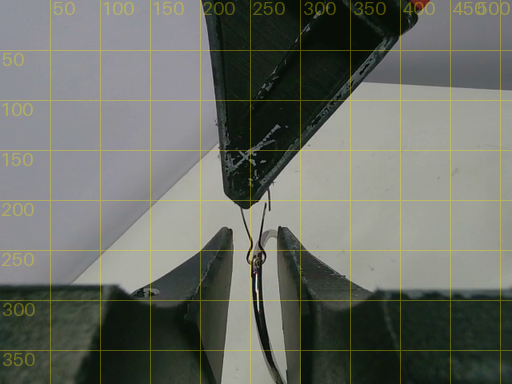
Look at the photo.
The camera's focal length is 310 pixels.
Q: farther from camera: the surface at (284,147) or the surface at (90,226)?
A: The surface at (90,226)
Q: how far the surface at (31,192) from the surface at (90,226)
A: ~14 cm
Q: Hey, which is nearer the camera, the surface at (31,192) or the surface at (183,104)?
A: The surface at (31,192)
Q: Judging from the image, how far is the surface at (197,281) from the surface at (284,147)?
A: ~6 cm
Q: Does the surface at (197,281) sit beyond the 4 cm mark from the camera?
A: Yes
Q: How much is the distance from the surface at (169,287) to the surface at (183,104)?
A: ~74 cm
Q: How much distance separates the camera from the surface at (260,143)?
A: ~12 cm
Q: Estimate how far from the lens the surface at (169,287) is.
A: ~8 cm
